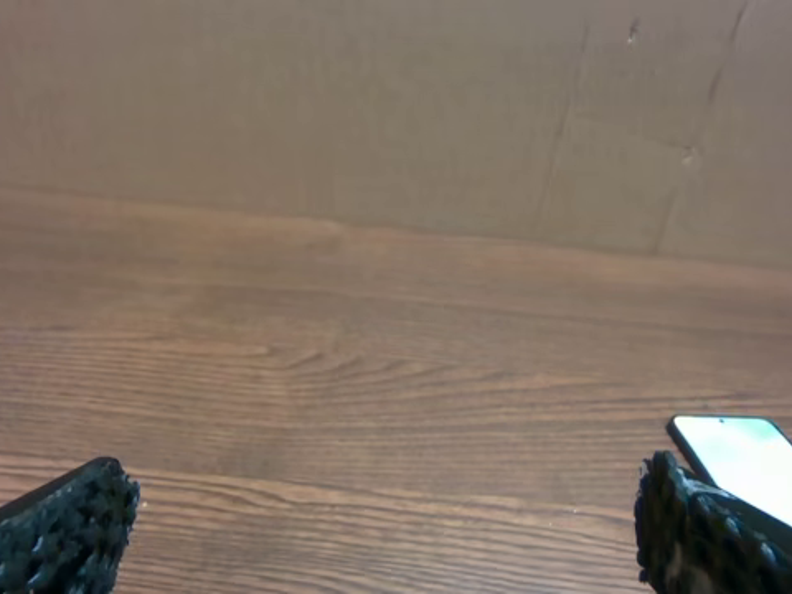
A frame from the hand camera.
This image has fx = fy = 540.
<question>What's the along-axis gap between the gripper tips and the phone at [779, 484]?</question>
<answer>16.9 centimeters</answer>
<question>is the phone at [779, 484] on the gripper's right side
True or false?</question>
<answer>true</answer>
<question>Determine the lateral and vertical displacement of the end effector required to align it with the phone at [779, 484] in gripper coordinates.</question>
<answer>23.5 centimeters to the right / 17.1 centimeters down</answer>
